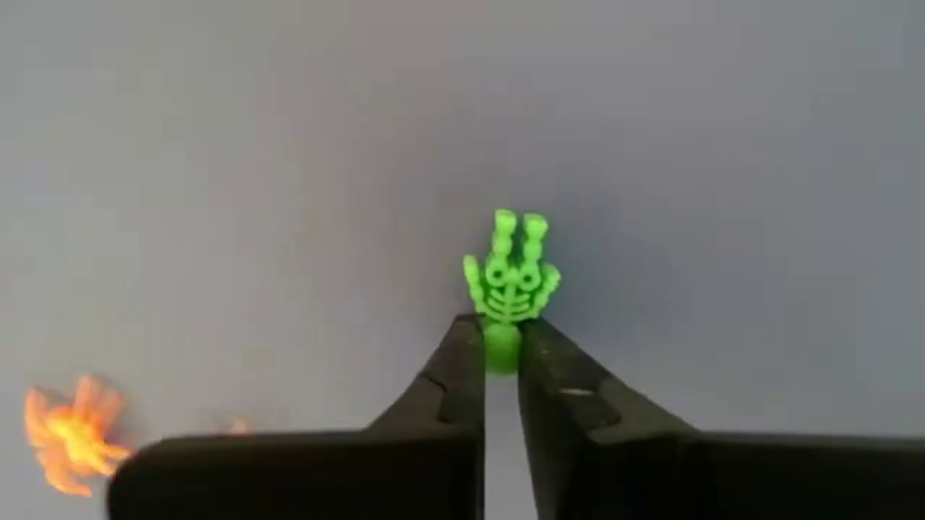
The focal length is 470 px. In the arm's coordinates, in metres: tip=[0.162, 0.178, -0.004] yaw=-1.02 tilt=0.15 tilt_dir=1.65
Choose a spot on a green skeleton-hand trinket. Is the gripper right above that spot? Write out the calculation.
Green skeleton-hand trinket: at (509, 289)
Going straight down, the gripper lands at: (507, 322)
Offset right in the image ≈ 0.000 m
Offset up in the image ≈ 0.014 m
Image right, in the arm's axes = (cos(yaw), sin(yaw)) = (cos(-1.02), sin(-1.02)) = (0.523, -0.852)
Image up, in the arm's axes = (-sin(yaw), cos(yaw)) = (0.852, 0.523)
Move = offset right × image right + offset up × image up = 0.000 × (0.523, -0.852) + 0.014 × (0.852, 0.523) = (0.012, 0.007) m
Goal = tip + move = (0.162, 0.178) + (0.012, 0.007) = (0.174, 0.185) m
Distance to move = √(0.012² + 0.007²) = 0.014 m
Lined up (within 0.02 m)? 0.014 < 0.02, so yes
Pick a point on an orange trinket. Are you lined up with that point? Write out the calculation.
Orange trinket: at (70, 431)
Going straight down, the gripper lands at: (507, 322)
Offset right in the image ≈ -0.132 m
Offset up in the image ≈ -0.042 m
Image right, in the arm's axes = (cos(yaw), sin(yaw)) = (cos(-1.02), sin(-1.02)) = (0.523, -0.852)
Image up, in the arm's axes = (-sin(yaw), cos(yaw)) = (0.852, 0.523)
Move = offset right × image right + offset up × image up = -0.132 × (0.523, -0.852) + (-0.042) × (0.852, 0.523) = (-0.105, 0.090) m
Goal = tip + move = (0.162, 0.178) + (-0.105, 0.090) = (0.057, 0.268) m
Distance to move = √((-0.105)² + 0.090²) = 0.138 m
Lined up (within 0.02 m)? 0.138 ≥ 0.02, so no
